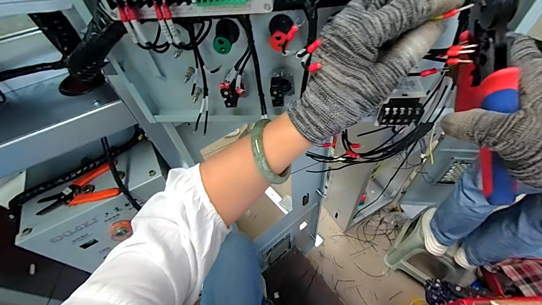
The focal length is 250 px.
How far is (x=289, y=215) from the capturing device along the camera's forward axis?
3.643ft

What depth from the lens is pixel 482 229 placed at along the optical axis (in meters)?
1.108

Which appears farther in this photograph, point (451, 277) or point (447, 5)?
point (451, 277)

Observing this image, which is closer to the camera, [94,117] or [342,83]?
[342,83]

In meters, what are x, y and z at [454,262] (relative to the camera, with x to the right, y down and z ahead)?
(0.904, 0.542, 1.211)

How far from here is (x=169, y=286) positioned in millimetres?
242

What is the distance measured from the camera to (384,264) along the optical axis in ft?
5.265

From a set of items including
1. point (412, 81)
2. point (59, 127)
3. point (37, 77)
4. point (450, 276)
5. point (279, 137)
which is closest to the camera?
point (279, 137)

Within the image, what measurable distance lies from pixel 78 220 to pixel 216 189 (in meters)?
0.361

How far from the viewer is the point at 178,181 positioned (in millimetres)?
273

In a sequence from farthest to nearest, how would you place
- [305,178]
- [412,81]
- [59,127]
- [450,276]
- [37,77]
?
[450,276], [305,178], [37,77], [59,127], [412,81]

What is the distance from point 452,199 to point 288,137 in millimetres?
1130

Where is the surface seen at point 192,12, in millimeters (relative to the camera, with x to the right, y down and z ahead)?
(-68, -120, 211)

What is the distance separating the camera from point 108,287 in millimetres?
212

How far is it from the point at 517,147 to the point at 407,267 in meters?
1.628

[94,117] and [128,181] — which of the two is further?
[128,181]

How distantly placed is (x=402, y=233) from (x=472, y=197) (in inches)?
28.06

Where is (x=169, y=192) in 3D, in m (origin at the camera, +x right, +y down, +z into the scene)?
(-0.115, 0.046, 0.278)

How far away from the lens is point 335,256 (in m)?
1.682

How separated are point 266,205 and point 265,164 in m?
1.673

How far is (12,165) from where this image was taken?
1.221ft

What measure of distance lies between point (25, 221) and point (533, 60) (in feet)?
2.339

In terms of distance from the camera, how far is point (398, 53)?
0.183 m
